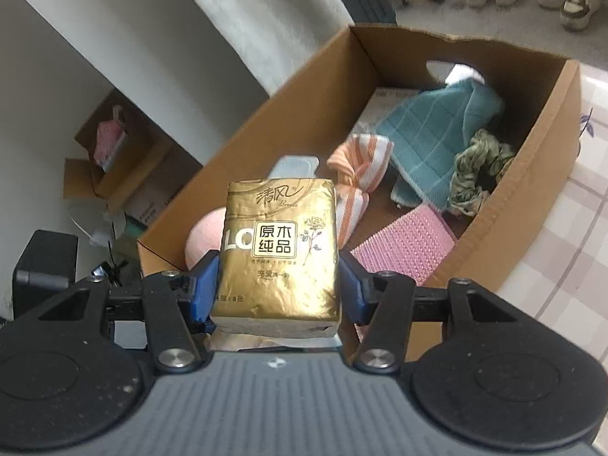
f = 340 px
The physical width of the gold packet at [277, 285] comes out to 4.3 cm.
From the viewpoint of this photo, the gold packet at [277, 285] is 11.7 cm away.
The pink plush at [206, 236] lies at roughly 37.9 cm from the camera.
